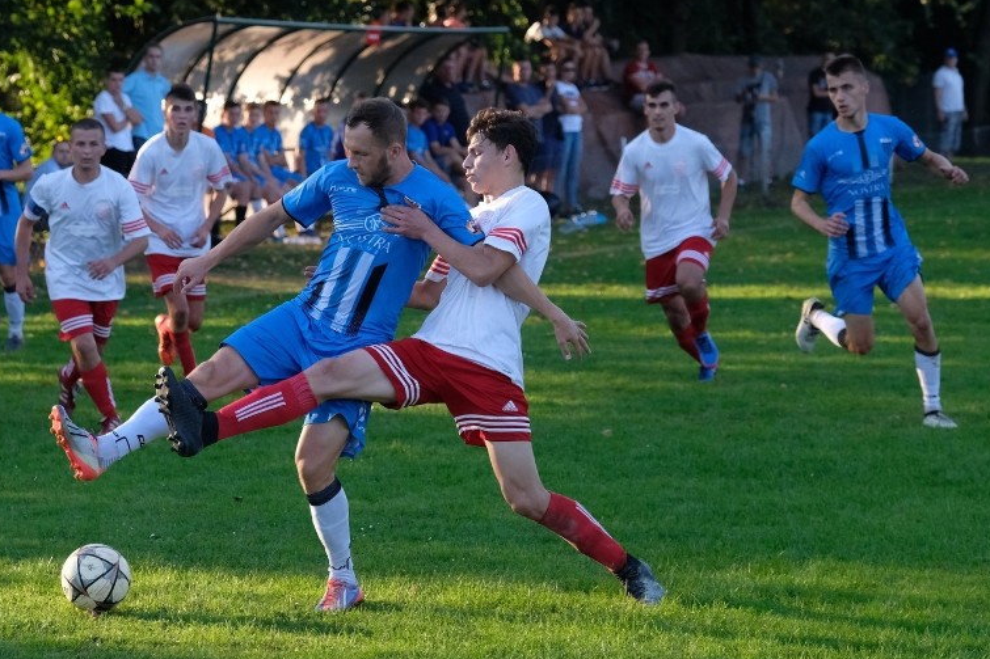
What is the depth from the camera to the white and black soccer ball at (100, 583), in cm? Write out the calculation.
Opposite edges: (60, 578), (131, 578)
True span across the line of sight ≈ 27.0 cm
Span in pixels = 131 - 60 = 71 px
Focal length ≈ 1680 px
Depth = focal length * true span / span in pixels = 1680 * 27.0 / 71 = 638.9 cm
